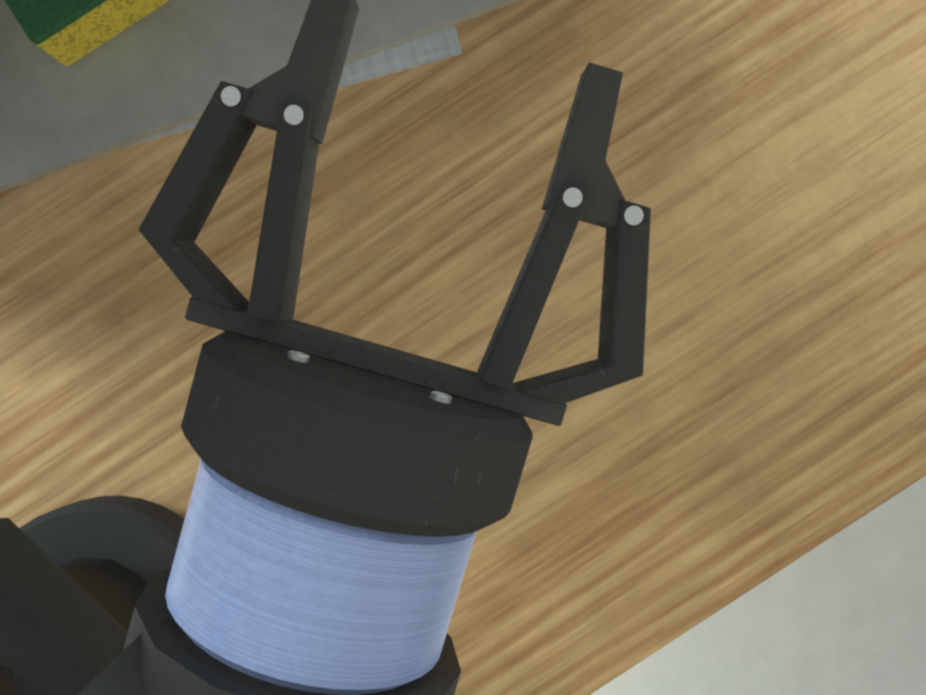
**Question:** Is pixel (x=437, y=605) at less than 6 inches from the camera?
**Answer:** no

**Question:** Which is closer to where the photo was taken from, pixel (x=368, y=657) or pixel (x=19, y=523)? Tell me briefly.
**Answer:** Pixel (x=368, y=657).

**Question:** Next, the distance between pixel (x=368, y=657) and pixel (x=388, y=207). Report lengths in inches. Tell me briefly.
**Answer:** ~14.2 inches

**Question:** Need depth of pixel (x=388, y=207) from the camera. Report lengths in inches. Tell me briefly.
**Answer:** 20.1 inches.

